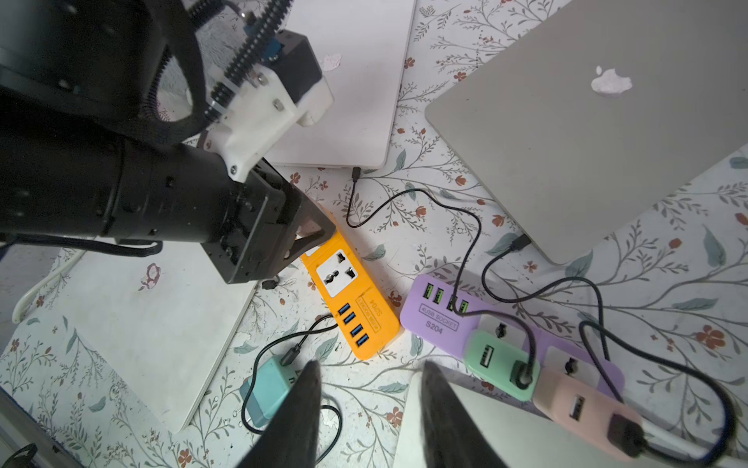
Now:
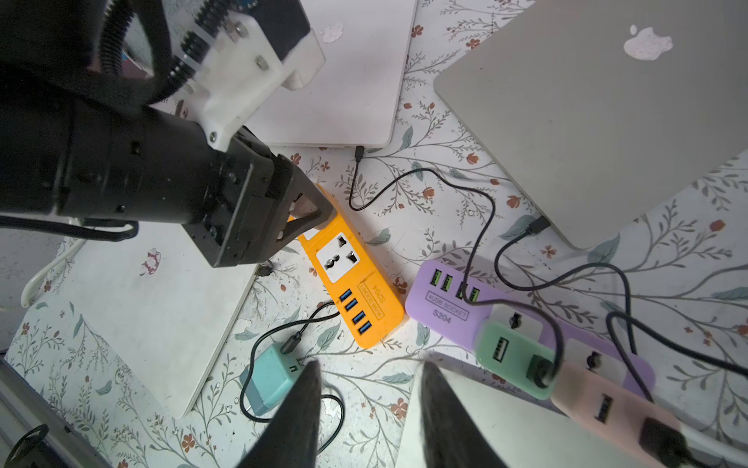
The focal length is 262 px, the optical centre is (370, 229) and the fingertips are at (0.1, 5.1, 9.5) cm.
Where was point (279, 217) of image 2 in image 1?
[287, 239]
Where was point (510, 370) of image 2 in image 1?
[495, 375]
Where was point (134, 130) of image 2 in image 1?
[170, 165]
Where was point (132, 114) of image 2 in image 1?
[167, 151]
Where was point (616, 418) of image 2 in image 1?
[587, 416]
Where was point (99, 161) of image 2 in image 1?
[141, 193]
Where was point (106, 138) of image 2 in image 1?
[147, 173]
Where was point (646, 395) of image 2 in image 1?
[616, 396]
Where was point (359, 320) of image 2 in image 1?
[357, 333]
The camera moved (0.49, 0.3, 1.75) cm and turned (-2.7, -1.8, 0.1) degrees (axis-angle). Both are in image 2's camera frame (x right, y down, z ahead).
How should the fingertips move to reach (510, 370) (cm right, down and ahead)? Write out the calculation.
Same point in image 1: (495, 375)
Lens distortion: small
Corrected for the turn = (495, 375) rotated by (2.7, 1.8, -0.1) degrees = (502, 361)
Disparity in y = 361 − 370 = -9 px, too small to triangulate
Estimated depth ≈ 14.7 cm
Right of the camera ≈ 7.9 cm
Down from the camera ≈ 7.4 cm
From the fingertips = (right, down, depth) − fingertips = (7.9, 7.4, 14.7) − (0.1, 5.1, 9.5) = (7.8, 2.3, 5.2) cm
Between the fingers? no
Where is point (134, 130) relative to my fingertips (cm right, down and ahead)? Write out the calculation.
Same point in image 1: (170, 165)
Lens distortion: small
Corrected for the turn = (170, 165) rotated by (2.7, 1.8, -0.1) degrees = (180, 154)
Disparity in x = 180 − 134 = 46 px
Pixels from centre = 180 − 370 = -190 px
Depth = (focal length × move right − pixels from centre × move ahead) ÷ disparity = (262 × 0.49 − (-190) × 1.75) ÷ 46 = (128.38 − (-332.5)) ÷ 46 = 460.88 ÷ 46 = 10.0 cm
Right of the camera ≈ -9.0 cm
Down from the camera ≈ -3.5 cm
From the fingertips = (right, down, depth) − fingertips = (-9.0, -3.5, 10.0) − (0.1, 5.1, 9.5) = (-9.1, -8.6, 0.5) cm
Between the fingers? no
